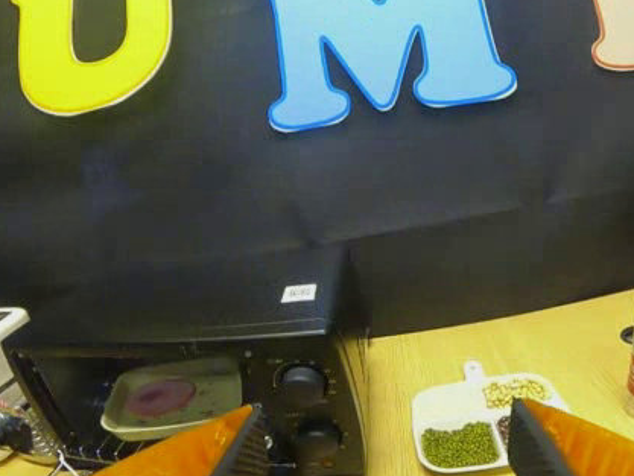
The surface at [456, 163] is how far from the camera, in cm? 58.4cm from the camera.
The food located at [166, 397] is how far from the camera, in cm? 46.2cm from the camera.
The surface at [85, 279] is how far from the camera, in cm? 68.3cm from the camera.
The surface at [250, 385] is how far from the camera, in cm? 38.3cm from the camera.
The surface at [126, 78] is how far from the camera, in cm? 59.5cm from the camera.
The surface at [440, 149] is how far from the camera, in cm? 58.2cm from the camera.
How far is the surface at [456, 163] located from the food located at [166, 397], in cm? It comes to 45.9cm.
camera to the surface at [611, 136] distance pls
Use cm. 54.9cm from the camera.
